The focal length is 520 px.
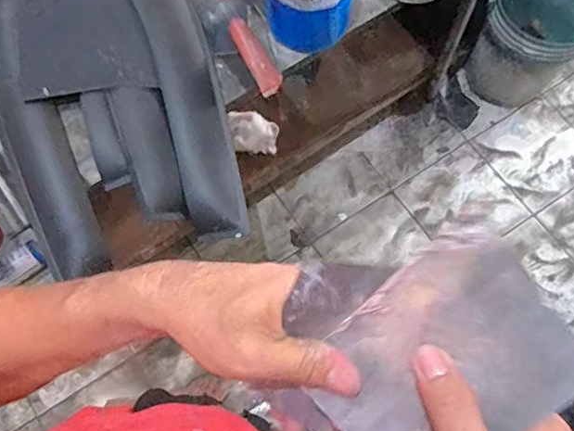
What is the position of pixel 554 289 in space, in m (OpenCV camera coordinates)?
(0.846, 0.237, 1.670)

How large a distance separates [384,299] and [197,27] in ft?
3.205

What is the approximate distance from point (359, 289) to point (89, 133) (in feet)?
2.852

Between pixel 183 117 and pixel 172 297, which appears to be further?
pixel 183 117

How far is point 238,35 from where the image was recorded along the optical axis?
3.524 ft

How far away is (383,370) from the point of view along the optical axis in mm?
286

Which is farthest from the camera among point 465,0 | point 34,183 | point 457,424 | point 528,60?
point 528,60

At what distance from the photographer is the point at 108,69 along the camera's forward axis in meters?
1.046

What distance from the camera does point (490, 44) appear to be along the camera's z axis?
5.983ft

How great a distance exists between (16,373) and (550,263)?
5.581 ft

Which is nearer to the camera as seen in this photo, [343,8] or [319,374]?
[319,374]

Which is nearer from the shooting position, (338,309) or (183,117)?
(338,309)

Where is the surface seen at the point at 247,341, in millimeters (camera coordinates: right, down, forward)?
(-22, 69, 280)

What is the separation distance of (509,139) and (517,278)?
1778 millimetres

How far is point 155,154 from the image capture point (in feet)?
3.314

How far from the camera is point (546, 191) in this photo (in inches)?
70.38

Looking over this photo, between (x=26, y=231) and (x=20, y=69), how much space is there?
338 mm

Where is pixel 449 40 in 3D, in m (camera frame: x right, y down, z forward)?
(0.488, -0.526, 1.628)

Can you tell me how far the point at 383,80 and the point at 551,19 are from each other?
0.592m

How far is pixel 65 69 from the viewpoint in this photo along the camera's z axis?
1.036 metres

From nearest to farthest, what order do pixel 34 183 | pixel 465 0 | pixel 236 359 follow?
pixel 236 359 → pixel 34 183 → pixel 465 0

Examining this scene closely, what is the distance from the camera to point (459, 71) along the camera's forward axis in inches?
73.84

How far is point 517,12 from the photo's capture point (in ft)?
5.808
